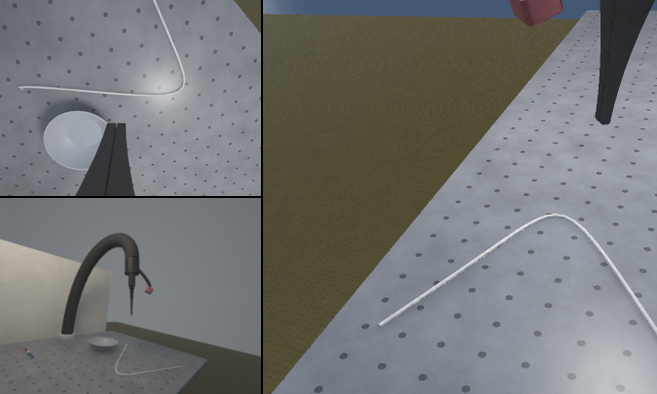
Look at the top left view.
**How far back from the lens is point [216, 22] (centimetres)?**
Roughly 25.5 cm.

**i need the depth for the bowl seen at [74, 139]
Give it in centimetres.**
Roughly 30.9 cm.

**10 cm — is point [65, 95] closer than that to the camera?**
Nope.

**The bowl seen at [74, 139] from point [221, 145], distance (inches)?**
Roughly 14.0 in.

